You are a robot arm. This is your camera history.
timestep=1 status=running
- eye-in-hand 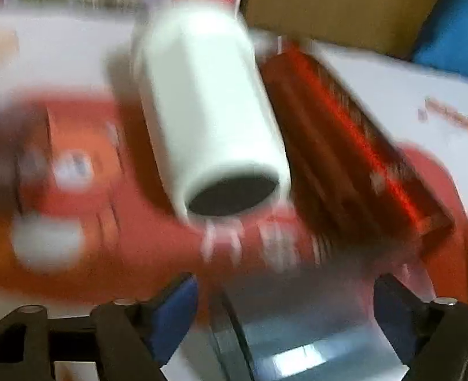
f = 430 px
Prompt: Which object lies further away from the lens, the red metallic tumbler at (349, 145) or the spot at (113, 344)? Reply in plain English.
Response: That would be the red metallic tumbler at (349, 145).

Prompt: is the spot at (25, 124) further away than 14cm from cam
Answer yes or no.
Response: Yes

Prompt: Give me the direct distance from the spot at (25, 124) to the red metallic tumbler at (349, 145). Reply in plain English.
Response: It comes to 19.1cm.

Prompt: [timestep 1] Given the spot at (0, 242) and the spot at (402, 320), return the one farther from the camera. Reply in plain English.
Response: The more distant is the spot at (0, 242).

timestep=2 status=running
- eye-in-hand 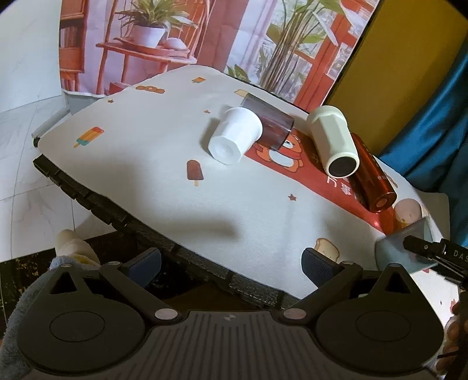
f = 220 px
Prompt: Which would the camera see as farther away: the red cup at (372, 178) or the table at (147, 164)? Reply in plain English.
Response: The red cup is further.

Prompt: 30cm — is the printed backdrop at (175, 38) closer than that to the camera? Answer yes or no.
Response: No

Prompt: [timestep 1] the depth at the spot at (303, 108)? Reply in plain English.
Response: It's roughly 28.8cm from the lens.

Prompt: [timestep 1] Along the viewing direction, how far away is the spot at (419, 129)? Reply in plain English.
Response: Roughly 37.2cm from the viewpoint.

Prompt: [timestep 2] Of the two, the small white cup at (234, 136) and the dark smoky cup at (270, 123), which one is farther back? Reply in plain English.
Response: The farther one is the dark smoky cup.

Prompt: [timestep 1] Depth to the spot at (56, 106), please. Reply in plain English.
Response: Estimated at 31.6cm.

